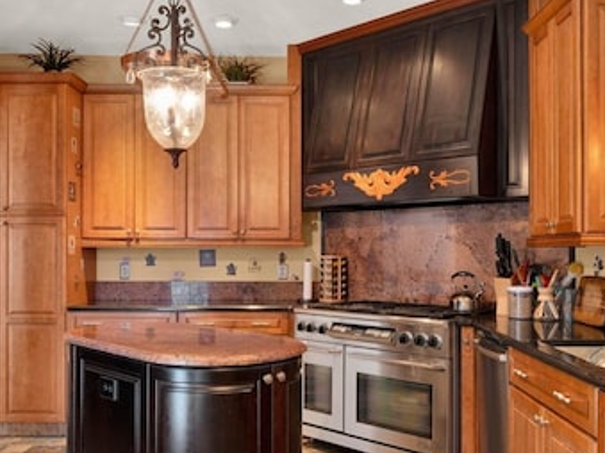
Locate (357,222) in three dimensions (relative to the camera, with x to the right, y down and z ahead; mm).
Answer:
(433, -31, 5163)

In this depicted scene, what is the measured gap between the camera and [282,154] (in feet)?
16.9

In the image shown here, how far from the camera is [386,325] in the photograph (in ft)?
13.3

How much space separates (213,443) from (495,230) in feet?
8.45

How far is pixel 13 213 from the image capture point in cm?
485

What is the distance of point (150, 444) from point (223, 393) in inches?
14.9

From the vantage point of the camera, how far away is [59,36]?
16.5 ft

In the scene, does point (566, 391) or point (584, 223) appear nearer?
point (566, 391)

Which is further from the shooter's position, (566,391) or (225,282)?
(225,282)

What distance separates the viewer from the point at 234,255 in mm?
5450

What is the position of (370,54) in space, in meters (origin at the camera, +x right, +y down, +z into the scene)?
(0.48, -1.21, 4.73)

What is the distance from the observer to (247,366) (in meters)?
2.56

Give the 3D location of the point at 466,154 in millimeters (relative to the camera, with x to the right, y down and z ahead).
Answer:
(994, -434, 4011)

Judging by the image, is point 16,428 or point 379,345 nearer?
point 379,345

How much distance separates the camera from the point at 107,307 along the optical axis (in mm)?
4946

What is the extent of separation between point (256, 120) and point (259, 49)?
22.8 inches

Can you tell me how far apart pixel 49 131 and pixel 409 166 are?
2602 millimetres

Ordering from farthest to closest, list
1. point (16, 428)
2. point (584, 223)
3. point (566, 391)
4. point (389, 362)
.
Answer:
point (16, 428)
point (389, 362)
point (584, 223)
point (566, 391)

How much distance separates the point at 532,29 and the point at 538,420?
2118 mm

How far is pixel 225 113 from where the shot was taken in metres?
5.16

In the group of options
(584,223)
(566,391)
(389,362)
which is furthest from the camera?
(389,362)

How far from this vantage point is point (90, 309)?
486cm

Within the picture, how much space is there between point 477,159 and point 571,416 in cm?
201
